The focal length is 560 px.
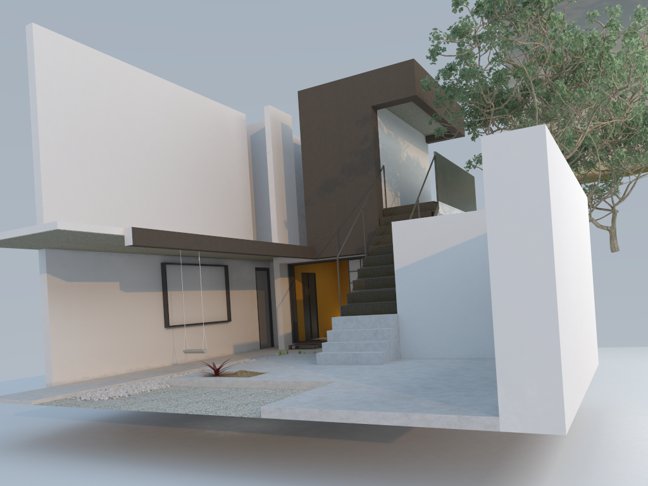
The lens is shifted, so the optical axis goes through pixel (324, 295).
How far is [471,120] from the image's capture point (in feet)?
33.9

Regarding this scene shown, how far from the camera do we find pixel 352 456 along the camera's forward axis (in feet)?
20.6

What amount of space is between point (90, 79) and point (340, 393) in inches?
295

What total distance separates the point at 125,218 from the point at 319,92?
5.05 metres

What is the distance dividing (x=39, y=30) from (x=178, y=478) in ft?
24.9

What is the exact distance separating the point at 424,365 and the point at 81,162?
21.8ft

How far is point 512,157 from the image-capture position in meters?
4.36

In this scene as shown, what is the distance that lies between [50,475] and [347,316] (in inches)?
206

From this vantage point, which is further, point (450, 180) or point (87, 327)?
point (450, 180)

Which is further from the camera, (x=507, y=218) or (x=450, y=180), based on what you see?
(x=450, y=180)

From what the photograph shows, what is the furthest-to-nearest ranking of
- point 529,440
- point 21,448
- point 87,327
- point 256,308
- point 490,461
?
point 256,308 > point 87,327 > point 21,448 > point 529,440 > point 490,461

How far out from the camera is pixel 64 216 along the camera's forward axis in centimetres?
920

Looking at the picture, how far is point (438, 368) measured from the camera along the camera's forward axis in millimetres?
7606

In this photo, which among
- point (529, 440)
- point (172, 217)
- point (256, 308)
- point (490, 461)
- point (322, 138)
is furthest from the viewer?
point (256, 308)

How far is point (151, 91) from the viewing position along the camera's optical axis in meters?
11.1

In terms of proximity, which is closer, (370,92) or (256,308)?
(370,92)

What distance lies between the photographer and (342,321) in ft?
31.1

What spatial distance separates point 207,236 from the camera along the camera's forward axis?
9.30 metres

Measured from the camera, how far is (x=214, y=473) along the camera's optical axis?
597 centimetres

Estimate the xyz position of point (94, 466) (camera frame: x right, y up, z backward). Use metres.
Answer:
(-2.70, -2.00, -6.57)

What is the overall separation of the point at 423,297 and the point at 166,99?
6.75m

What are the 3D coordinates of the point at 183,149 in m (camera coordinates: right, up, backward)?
(-2.95, 3.09, -11.77)

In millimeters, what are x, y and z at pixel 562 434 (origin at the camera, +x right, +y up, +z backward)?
(1800, -1047, -4221)
